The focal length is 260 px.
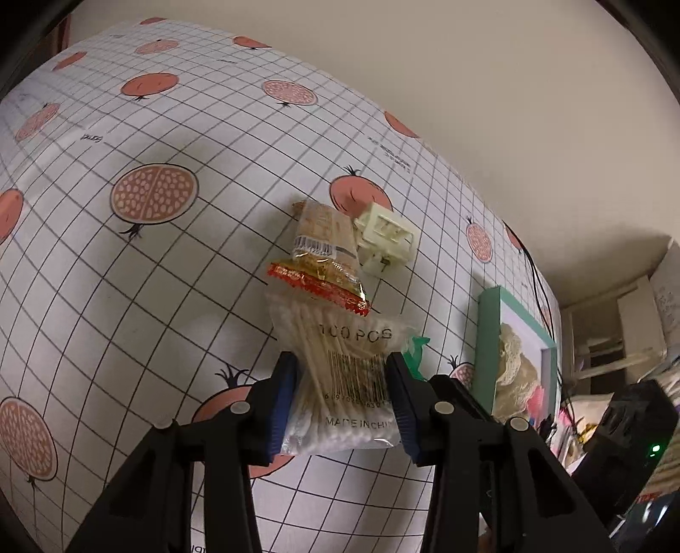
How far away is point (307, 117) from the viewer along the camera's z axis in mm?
245

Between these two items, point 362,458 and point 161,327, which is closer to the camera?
point 161,327

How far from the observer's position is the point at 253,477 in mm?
125

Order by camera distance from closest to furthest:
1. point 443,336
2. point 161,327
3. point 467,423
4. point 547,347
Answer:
point 467,423 → point 161,327 → point 443,336 → point 547,347

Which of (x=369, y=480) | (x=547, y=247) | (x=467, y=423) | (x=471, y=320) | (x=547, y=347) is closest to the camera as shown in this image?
(x=467, y=423)

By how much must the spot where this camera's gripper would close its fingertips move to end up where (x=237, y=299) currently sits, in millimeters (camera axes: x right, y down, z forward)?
(-64, -31, 28)

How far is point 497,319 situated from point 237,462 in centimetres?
27.1

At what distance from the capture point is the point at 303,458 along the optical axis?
5.67 inches

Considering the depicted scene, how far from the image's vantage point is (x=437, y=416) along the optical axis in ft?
0.238

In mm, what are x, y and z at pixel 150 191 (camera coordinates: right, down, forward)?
(-139, -75, 145)

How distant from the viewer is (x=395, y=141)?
30.8cm

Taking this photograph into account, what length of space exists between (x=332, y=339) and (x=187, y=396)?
94 mm

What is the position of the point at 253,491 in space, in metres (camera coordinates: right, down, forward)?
(-0.053, 0.124, 0.122)

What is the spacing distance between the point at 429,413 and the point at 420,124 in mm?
428

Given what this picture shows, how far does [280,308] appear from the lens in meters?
0.132

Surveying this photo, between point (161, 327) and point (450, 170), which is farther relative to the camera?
point (450, 170)

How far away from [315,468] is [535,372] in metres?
0.242

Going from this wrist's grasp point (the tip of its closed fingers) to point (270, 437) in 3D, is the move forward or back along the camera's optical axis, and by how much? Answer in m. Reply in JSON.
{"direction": "back", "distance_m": 0.062}

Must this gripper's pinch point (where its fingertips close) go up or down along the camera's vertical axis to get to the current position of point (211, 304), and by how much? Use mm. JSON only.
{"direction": "up", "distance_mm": 27}

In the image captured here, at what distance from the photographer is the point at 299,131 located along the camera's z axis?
0.757 feet

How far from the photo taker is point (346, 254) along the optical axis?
0.459ft

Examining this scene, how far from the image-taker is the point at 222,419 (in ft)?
0.227

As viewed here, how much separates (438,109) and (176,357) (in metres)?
0.462

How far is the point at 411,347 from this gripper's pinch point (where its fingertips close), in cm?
4.3

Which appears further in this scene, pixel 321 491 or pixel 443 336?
pixel 443 336

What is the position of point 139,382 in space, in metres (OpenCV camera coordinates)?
(-0.116, 0.052, 0.113)
